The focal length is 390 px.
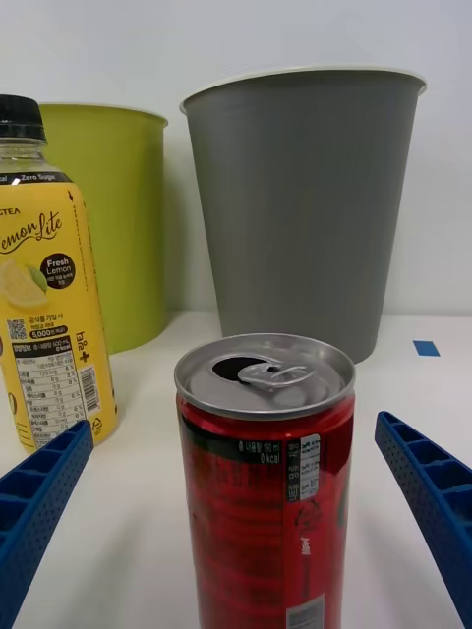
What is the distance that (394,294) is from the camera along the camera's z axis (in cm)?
47.8

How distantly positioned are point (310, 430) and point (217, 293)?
28.7 centimetres

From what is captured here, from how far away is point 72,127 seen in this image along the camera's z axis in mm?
308

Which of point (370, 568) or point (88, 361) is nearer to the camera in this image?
point (370, 568)

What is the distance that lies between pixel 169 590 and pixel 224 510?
8.6 cm

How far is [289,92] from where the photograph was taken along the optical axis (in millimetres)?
253

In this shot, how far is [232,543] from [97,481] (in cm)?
14.3

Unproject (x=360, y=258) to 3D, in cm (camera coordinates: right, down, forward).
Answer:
(10.1, -4.6, 31.1)

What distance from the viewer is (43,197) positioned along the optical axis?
0.660ft

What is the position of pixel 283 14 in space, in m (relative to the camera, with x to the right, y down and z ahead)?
(0.051, -0.317, 0.401)

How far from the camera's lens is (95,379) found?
0.24m

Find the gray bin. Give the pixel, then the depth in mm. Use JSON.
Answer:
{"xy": [299, 206], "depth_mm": 286}

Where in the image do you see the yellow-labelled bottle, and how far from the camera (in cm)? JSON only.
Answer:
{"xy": [49, 295], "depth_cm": 21.2}

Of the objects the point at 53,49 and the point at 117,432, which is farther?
the point at 53,49

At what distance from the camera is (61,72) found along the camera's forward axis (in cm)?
46.2

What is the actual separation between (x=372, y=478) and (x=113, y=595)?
140 mm

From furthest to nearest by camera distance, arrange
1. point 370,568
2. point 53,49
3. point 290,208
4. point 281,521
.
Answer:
point 53,49
point 290,208
point 370,568
point 281,521

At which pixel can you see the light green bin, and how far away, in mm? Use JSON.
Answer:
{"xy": [113, 216], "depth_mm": 352}

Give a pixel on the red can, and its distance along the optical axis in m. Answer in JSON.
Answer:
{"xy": [265, 473], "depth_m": 0.094}

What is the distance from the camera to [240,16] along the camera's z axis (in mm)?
409

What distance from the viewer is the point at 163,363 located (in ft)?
1.22
